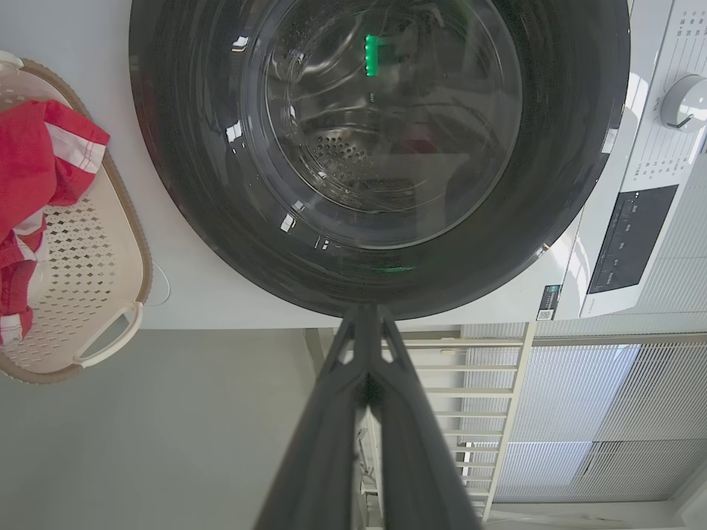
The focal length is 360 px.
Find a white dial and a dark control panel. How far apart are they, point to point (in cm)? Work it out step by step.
White dial: at (687, 101), depth ~ 36.4 cm
Dark control panel: at (632, 235), depth ~ 47.7 cm
Difference in the image plane ~ 13.1 cm
Depth difference = 47.7 - 36.4 = 11.3 cm
Distance = sqrt(difference in the image plane**2 + depth difference**2) = sqrt(13.1**2 + 11.3**2) = 17.3 cm
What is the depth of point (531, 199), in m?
0.40
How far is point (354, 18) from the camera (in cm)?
36.2
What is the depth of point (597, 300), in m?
0.54
